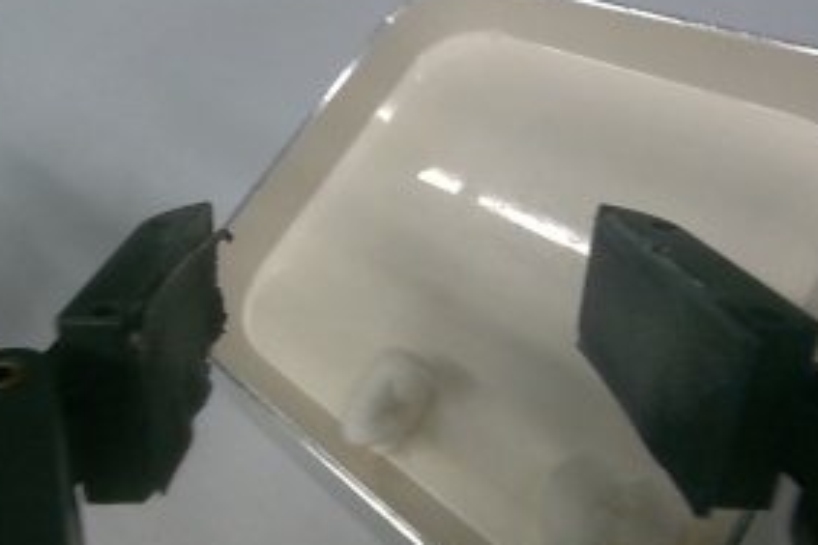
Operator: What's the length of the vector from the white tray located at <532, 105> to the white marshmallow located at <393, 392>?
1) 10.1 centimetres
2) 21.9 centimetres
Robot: 1
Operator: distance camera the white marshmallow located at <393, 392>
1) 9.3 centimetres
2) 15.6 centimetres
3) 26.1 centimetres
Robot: 2
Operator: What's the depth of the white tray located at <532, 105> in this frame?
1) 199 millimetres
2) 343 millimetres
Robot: 1
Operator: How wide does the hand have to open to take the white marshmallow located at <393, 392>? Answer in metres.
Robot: 0.018 metres
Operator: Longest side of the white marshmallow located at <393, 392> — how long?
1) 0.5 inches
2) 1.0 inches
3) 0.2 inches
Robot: 2
